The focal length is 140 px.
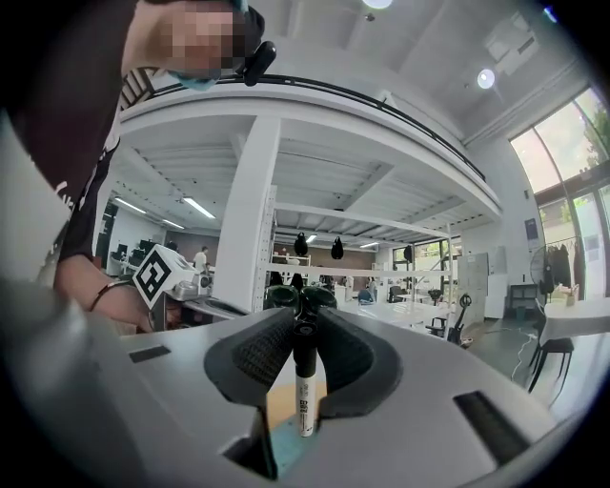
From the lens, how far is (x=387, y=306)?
5.082 feet

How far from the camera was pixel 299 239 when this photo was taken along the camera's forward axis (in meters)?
1.602

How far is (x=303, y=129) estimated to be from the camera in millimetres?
1155

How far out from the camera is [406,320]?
1009 mm

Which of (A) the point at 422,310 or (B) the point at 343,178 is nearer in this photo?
(A) the point at 422,310

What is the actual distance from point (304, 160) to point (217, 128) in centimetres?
120.7

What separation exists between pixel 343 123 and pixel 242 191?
1.149m

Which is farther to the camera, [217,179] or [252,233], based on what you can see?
[217,179]

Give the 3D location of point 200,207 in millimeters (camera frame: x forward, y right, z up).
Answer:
(2692, -2294, 709)

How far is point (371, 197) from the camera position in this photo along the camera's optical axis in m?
2.791

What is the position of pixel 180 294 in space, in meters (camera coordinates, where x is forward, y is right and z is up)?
(0.143, -0.160, -0.071)

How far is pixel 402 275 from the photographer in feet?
3.558

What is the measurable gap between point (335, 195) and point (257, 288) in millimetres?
2487

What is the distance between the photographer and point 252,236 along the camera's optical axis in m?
0.826

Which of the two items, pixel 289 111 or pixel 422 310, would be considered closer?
pixel 289 111

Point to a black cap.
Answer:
(305, 358)

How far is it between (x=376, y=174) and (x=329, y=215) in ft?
4.801

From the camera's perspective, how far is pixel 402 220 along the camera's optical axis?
145.18 inches
